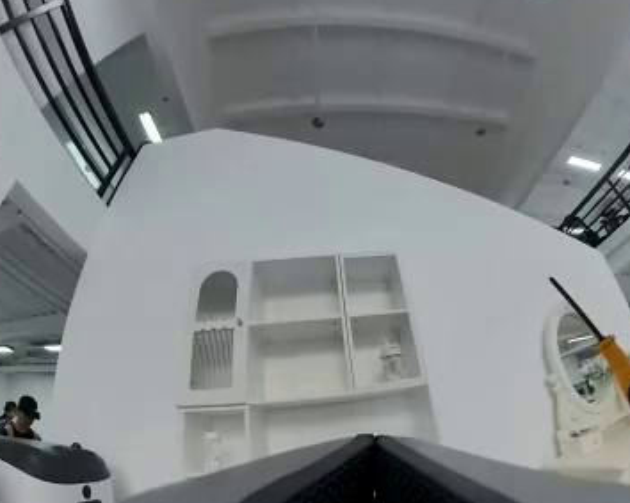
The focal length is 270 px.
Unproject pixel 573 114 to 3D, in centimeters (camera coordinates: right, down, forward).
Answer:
(434.8, -279.4, 335.1)

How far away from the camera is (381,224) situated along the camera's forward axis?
1.632 metres

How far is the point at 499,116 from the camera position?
4.007 metres

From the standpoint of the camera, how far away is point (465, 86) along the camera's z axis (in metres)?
3.736

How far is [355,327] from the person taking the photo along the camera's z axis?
1122 millimetres

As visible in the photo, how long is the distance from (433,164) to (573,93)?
289.6cm

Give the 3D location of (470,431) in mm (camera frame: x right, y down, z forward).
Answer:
(674, 787, 879)

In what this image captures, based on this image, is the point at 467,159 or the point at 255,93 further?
the point at 467,159

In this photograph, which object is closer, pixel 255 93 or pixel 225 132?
pixel 225 132

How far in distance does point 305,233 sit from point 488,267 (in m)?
1.126

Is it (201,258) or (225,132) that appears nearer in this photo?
(201,258)

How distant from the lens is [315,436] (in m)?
0.963

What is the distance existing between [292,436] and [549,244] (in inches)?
82.34

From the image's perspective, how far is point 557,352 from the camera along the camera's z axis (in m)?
0.973

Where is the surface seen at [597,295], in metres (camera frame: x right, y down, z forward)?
(1.963, 0.208, 1.243)

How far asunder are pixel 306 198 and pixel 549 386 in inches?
72.24

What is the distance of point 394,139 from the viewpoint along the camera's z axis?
455.5cm

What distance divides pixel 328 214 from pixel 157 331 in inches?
45.88

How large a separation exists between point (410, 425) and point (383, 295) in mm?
657

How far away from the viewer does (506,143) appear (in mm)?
4323

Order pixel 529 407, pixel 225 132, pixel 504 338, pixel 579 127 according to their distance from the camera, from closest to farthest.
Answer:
pixel 529 407 → pixel 504 338 → pixel 225 132 → pixel 579 127

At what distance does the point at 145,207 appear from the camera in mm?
1899

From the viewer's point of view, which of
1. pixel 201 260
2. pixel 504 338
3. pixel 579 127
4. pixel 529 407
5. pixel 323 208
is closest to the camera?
pixel 529 407
